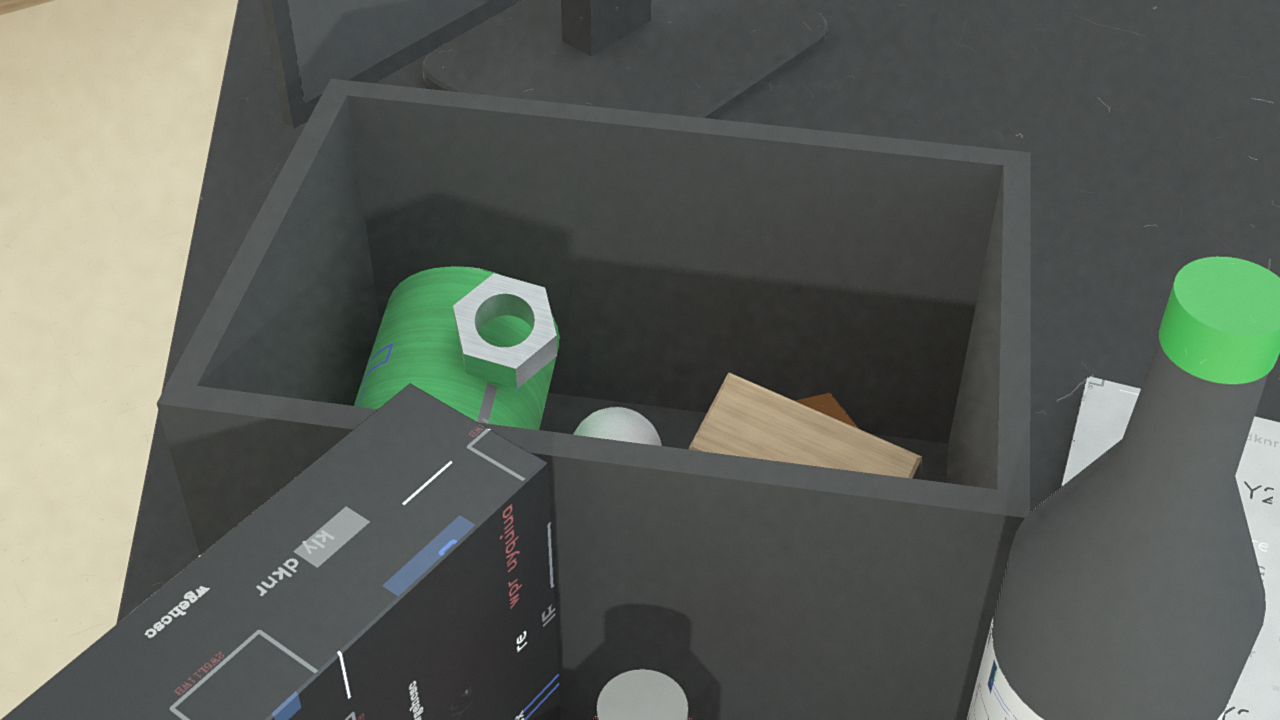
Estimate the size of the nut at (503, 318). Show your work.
Actual size ≈ 4.8 cm
Edges: (494, 274), (518, 387)
Size in the image = √((518 - 494)² + (387 - 274)²) = 116 px
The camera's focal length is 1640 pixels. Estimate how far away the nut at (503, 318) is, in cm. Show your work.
Distance from the camera = focal length · actual size / size in the image = 1640 · 4.8 / 116 = 67.9 cm
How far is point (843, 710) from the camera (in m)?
0.63
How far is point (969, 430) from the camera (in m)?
0.68
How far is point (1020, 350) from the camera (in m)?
0.59
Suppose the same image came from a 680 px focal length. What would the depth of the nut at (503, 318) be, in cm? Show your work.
Distance from the camera = focal length · actual size / size in the image = 680 · 4.8 / 116 = 28.1 cm
